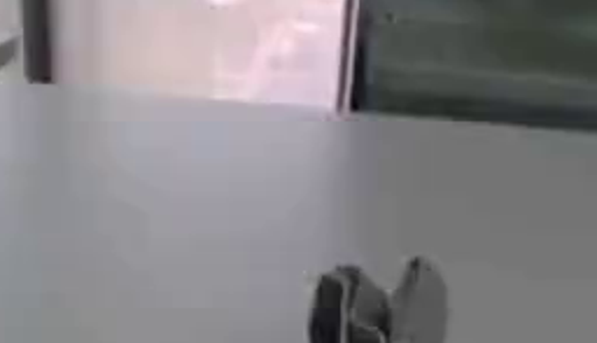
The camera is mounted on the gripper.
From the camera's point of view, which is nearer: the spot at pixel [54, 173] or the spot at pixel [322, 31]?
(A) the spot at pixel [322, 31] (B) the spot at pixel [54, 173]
B
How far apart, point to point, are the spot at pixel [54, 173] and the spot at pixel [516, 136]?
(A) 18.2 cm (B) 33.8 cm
B
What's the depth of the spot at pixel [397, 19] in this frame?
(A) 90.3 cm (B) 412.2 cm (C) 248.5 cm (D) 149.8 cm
D
